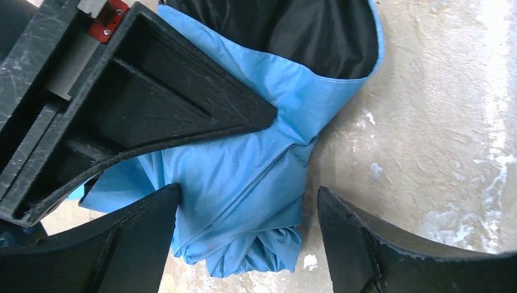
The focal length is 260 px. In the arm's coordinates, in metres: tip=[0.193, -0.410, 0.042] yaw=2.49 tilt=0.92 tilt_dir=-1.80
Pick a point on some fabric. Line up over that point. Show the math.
Fabric: pixel (239, 173)
Spot straight below the gripper: (248, 191)
Error right in the picture ≈ 0.004 m
Error up in the picture ≈ 0.013 m
Picture right, in the arm's axes = (cos(yaw), sin(yaw)) = (cos(2.49), sin(2.49)) = (-0.795, 0.606)
Picture up, in the arm's axes = (-sin(yaw), cos(yaw)) = (-0.606, -0.795)
Move = error right · picture right + error up · picture up = 0.004 · (-0.795, 0.606) + 0.013 · (-0.606, -0.795) = (-0.011, -0.008) m
Goal = tip + move = (0.193, -0.410) + (-0.011, -0.008) = (0.182, -0.418) m
Length of the move = √((-0.011)² + (-0.008)²) = 0.014 m
Already lined up (within 0.02 m)? 0.014 < 0.02, so yes
